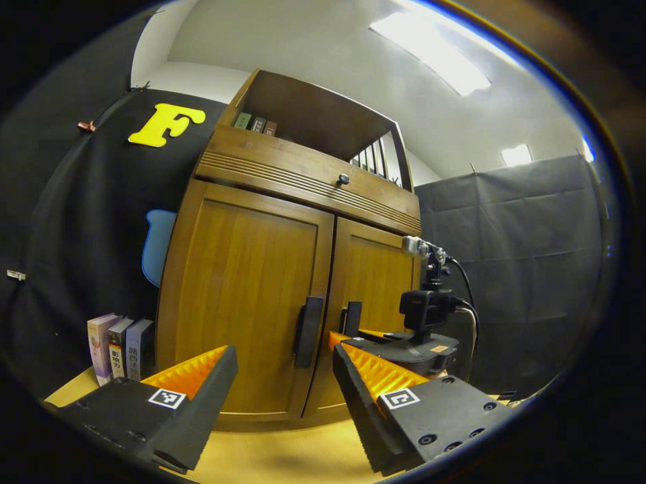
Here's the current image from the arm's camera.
Operator: Estimate the distance between the camera and the spot at pixel (263,228). I need it in inches. Tell me briefly.
Robot: Somewhere near 14.1 inches.
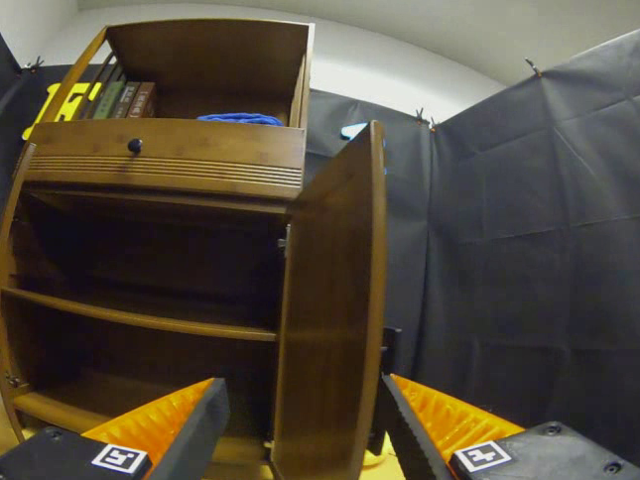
Operator: Estimate the distance between the camera and the brown wooden shoe cabinet located at (161,161). I need it in inches. Tell me briefly.
Robot: Somewhere near 17.9 inches.
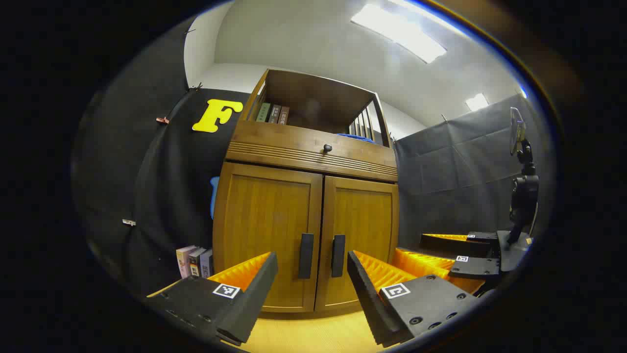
Operator: Estimate the distance between the camera and the small round knob located at (327,147). I need it in inches. Tell me briefly.
Robot: Somewhere near 18.1 inches.
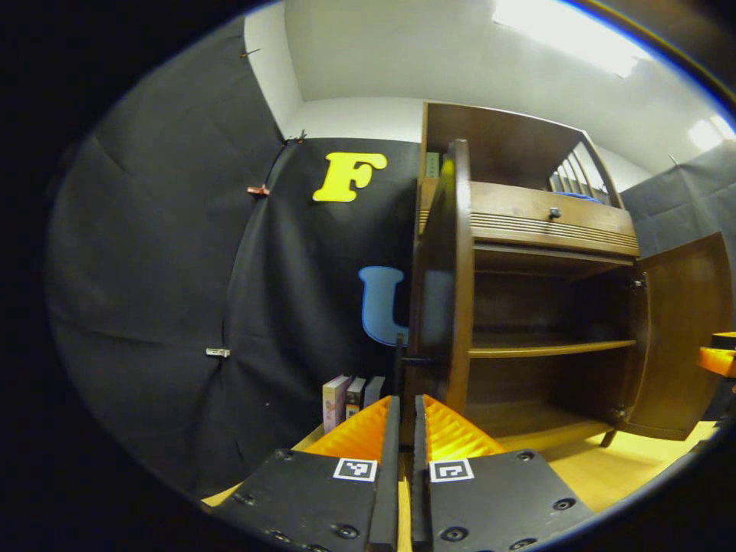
Operator: Estimate the distance between the camera and the cabinet located at (533,230). I need it in inches. Tell me briefly.
Robot: Somewhere near 15.8 inches.
